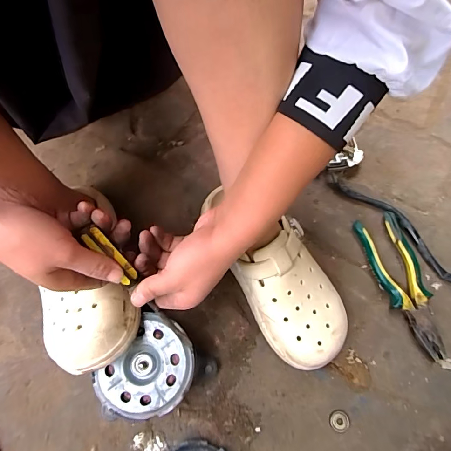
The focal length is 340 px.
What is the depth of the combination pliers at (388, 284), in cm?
45.3
